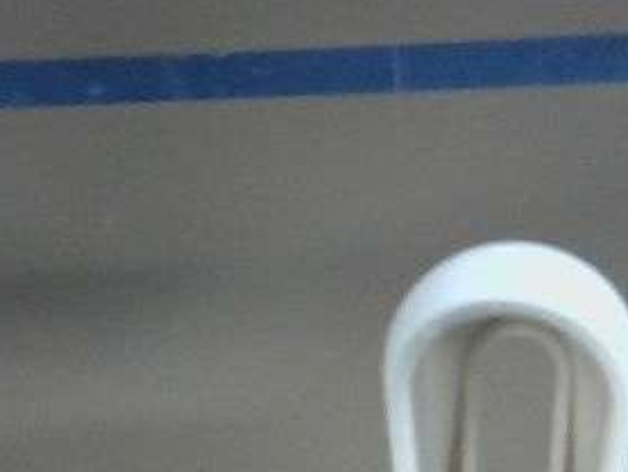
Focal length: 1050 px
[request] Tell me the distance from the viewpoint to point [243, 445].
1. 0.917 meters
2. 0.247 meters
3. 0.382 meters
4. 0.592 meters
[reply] 2.
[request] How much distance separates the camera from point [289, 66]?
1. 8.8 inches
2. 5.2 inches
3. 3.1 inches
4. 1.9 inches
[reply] 1.
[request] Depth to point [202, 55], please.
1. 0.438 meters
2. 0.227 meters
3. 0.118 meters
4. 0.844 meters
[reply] 2.
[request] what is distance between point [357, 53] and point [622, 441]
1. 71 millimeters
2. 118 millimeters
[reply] 2.
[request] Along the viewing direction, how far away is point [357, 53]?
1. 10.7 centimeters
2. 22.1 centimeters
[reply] 2.
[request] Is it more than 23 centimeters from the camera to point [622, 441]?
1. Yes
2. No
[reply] 2.
